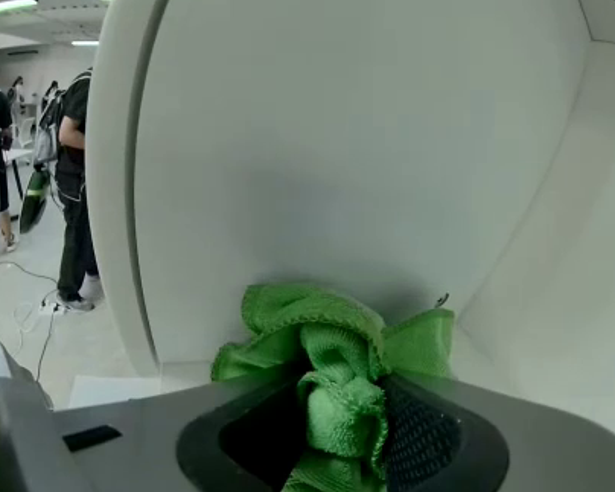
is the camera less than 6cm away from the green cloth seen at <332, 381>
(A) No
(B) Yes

(A) No

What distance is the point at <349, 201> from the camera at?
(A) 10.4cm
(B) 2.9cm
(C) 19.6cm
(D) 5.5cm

(A) 10.4cm

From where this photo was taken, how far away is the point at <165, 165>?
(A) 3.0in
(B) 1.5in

(A) 3.0in

